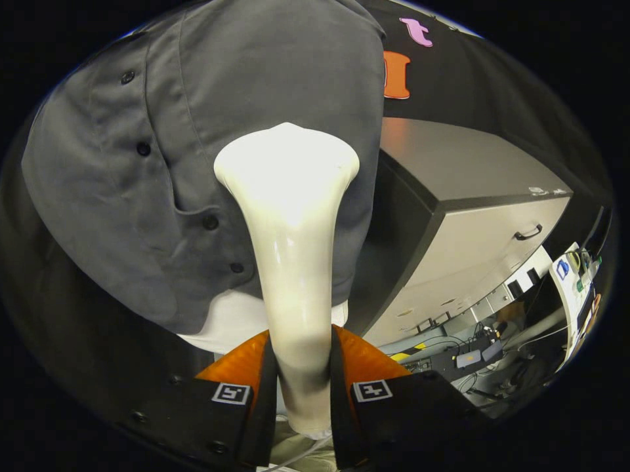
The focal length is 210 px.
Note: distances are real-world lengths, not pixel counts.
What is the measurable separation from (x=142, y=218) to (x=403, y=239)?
0.302 metres

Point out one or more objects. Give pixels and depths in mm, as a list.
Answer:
- grey shirt (153, 184): 165 mm
- cabinet (468, 223): 190 mm

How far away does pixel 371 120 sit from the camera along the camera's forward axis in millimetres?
167

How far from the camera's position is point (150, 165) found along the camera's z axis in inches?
6.00

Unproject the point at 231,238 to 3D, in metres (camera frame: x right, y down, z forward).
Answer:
(-0.091, 0.002, 0.224)

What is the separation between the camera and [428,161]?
0.216 m

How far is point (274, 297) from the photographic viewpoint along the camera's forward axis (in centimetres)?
10.8

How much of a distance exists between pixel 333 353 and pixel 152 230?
0.769ft

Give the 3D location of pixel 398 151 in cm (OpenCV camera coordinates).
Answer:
(10.2, -11.9, 23.0)

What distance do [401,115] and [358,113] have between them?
0.948 meters

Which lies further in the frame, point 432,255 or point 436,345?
point 436,345

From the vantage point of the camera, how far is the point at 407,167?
203 mm

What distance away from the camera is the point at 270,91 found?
0.143 metres

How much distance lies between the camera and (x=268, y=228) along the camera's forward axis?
0.112 m

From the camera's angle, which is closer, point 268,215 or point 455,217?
point 268,215

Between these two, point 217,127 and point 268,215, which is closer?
point 268,215

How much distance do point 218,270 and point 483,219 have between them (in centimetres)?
32.8

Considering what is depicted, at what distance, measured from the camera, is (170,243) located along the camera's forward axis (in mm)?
212
